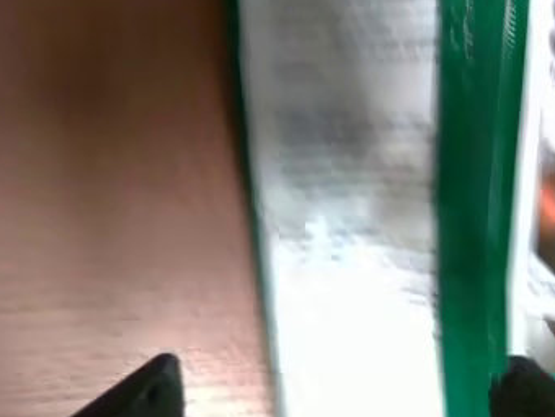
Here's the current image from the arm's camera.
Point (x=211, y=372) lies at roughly 17.2 cm from the camera.
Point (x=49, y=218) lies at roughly 15.8 cm from the camera.
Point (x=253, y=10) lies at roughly 16.0 cm from the camera.
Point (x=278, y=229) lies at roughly 16.9 cm from the camera.
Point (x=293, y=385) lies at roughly 17.6 cm from the camera.
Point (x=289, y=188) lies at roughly 16.7 cm from the camera.
